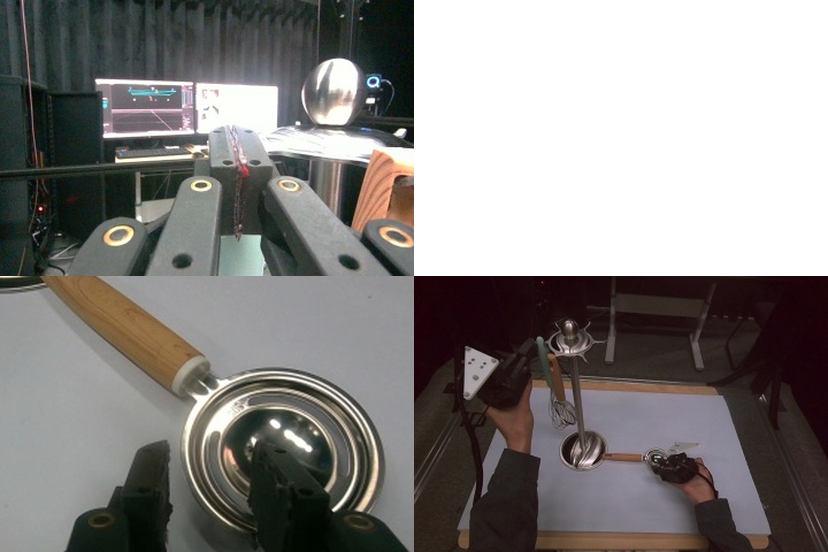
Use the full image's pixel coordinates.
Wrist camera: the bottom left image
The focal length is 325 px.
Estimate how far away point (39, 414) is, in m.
0.149
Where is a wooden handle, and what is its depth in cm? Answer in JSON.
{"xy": [124, 333], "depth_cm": 14.3}
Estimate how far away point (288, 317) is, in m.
0.167
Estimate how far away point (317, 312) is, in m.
0.167
